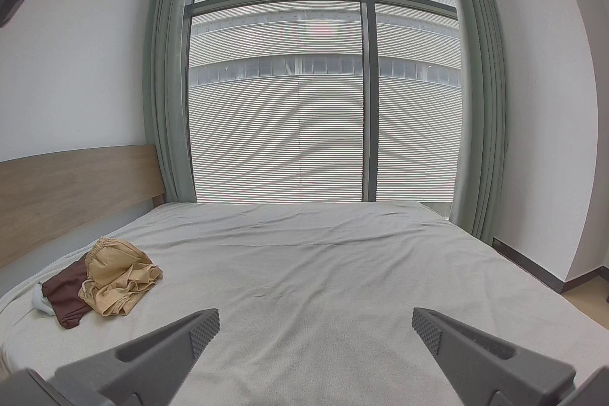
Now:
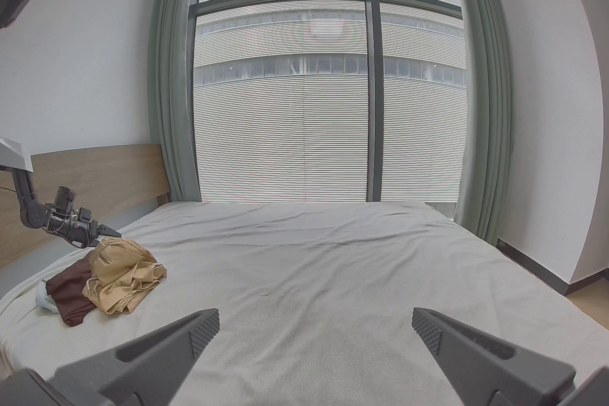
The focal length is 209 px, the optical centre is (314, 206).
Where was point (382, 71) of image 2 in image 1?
[377, 71]
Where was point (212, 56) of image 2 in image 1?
[208, 56]
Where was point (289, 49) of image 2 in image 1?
[285, 48]
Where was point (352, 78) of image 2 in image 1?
[347, 78]
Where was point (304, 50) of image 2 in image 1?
[299, 50]
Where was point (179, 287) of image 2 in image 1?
[175, 288]
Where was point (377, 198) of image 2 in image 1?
[372, 198]
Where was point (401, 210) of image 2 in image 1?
[397, 209]
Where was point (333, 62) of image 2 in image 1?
[328, 62]
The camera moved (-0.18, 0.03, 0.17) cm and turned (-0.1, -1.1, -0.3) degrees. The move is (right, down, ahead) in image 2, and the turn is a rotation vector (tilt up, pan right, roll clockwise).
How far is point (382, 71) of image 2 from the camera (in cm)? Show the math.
Match in image 1: (377, 71)
Lens distortion: too large to triangulate
Depth by eye ≈ 126.4 cm
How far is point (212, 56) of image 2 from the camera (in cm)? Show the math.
Match in image 1: (208, 56)
Lens distortion: too large to triangulate
Depth by eye ≈ 134.3 cm
